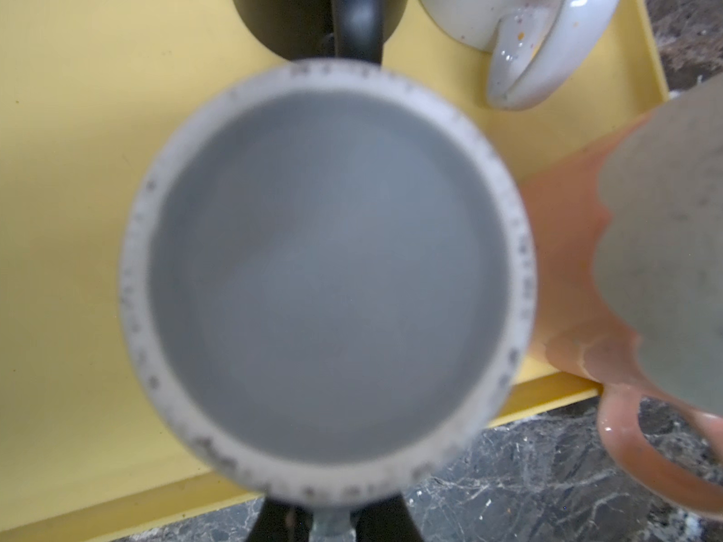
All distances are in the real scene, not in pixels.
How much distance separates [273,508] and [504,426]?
0.128 m

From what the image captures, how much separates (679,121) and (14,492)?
0.842 feet

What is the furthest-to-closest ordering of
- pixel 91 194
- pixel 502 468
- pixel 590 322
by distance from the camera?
pixel 502 468
pixel 91 194
pixel 590 322

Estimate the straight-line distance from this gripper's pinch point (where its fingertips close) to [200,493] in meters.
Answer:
0.072

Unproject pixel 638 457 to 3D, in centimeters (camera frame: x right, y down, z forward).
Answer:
(10.8, 6.9, 13.2)

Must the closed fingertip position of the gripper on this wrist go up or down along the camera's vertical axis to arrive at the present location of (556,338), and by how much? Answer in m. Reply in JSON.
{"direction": "up", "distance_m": 0.028}

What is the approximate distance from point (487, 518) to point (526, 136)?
0.172m

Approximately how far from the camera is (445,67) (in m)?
0.153

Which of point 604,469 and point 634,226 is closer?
point 634,226

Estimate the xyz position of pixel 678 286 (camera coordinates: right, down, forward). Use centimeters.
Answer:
(6.9, 0.3, 7.4)

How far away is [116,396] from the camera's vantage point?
0.122 meters

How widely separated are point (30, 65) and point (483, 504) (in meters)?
0.282

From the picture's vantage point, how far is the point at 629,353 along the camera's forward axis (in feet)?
0.307

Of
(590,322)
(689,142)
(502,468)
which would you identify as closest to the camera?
(689,142)

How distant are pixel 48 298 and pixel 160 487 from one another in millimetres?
92

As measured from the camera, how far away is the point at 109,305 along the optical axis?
0.405 feet

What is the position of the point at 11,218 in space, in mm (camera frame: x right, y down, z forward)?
(-155, -22, 118)

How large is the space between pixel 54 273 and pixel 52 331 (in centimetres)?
2.4

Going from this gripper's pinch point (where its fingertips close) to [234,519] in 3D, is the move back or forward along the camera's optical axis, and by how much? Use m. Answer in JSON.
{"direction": "forward", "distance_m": 0.037}

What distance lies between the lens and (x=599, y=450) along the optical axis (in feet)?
0.524

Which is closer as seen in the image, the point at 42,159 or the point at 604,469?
the point at 42,159

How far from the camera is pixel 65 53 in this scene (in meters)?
0.124

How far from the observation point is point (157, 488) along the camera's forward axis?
0.122 meters

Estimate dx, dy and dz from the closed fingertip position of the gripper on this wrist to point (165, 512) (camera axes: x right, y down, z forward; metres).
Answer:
(-0.068, 0.040, 0.020)

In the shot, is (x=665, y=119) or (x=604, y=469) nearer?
(x=665, y=119)

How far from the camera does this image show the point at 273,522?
0.057 metres

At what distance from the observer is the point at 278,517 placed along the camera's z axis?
0.192 feet
